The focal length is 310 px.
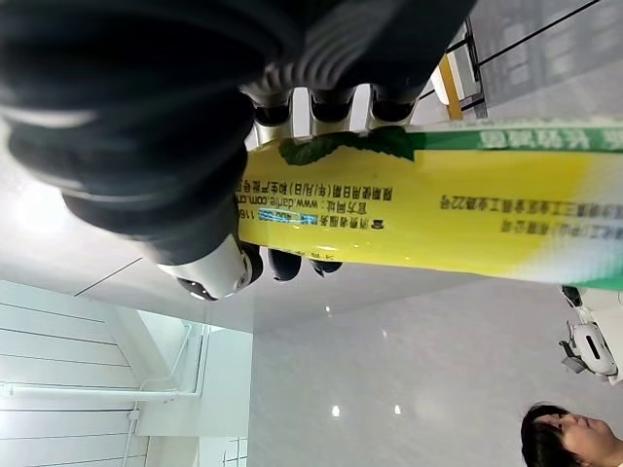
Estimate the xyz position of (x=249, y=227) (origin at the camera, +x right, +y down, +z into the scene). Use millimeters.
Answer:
(-21, -10, 131)

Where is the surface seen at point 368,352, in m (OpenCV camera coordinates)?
(0.346, 0.506, 1.497)

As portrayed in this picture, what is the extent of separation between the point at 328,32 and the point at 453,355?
149.7 centimetres

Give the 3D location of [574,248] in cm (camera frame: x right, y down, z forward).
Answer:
(8.3, 0.0, 9.2)

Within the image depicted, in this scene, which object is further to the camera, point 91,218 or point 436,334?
point 436,334

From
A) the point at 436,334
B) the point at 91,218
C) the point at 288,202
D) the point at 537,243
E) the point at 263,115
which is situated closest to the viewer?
the point at 91,218

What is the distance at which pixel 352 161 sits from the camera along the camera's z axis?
113mm

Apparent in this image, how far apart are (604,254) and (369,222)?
0.224 feet

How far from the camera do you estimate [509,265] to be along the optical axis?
99mm

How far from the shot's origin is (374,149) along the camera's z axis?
0.370 ft

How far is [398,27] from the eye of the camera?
0.238 feet

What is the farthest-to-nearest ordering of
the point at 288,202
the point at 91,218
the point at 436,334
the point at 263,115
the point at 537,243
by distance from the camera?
1. the point at 436,334
2. the point at 263,115
3. the point at 288,202
4. the point at 537,243
5. the point at 91,218

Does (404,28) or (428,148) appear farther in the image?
(428,148)

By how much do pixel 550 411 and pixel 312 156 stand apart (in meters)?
1.502

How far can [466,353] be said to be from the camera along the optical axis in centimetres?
129.7

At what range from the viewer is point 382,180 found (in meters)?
0.109

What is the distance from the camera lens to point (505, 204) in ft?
0.305

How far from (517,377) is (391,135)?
146.2 centimetres

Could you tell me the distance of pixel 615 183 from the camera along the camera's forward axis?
8.5 centimetres

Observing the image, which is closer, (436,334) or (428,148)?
(428,148)

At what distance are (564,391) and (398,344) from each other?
1.976 ft

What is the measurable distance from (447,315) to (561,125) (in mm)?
1438

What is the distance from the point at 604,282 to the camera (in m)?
0.094
